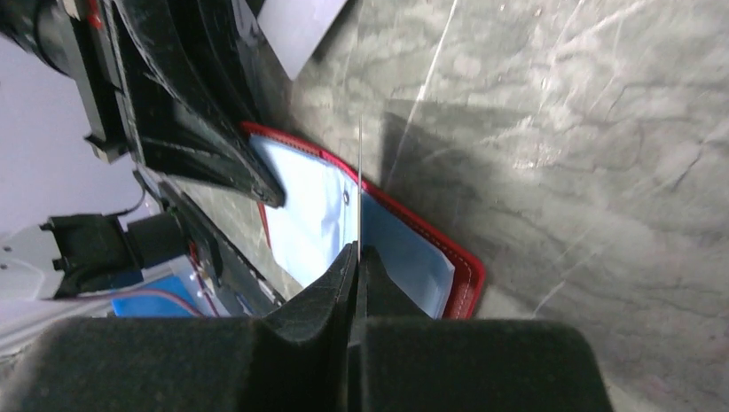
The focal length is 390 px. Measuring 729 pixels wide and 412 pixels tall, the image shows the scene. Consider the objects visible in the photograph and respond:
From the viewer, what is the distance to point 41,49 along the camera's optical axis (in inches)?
7.98

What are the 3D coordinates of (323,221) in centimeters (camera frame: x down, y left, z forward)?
(0.8, 2.2, 20.4)

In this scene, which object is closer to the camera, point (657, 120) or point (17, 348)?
point (657, 120)

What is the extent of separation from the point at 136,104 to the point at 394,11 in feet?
0.453

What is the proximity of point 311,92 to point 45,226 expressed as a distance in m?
0.379

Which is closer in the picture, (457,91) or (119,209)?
(457,91)

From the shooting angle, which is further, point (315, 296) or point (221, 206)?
point (221, 206)

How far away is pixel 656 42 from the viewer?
8.0 cm

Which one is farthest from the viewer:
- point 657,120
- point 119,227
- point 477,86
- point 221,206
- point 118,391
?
point 119,227

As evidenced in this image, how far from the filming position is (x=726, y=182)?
78 millimetres

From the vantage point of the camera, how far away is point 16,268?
370 millimetres

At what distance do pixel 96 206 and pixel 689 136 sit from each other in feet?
2.742

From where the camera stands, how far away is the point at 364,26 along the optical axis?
14.7cm

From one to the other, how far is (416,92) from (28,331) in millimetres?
845

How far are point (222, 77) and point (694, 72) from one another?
199 millimetres

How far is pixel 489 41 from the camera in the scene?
10.9cm

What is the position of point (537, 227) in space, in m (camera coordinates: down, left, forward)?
(0.007, -0.053, 0.116)

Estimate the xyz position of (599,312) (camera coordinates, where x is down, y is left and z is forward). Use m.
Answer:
(0.031, -0.068, 0.109)

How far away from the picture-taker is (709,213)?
0.269 feet

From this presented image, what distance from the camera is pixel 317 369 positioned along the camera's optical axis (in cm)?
5.0

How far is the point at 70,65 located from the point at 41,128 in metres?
0.561

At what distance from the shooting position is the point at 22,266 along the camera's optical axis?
1.223 ft

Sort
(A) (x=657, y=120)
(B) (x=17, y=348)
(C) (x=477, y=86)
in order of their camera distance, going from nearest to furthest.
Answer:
1. (A) (x=657, y=120)
2. (C) (x=477, y=86)
3. (B) (x=17, y=348)
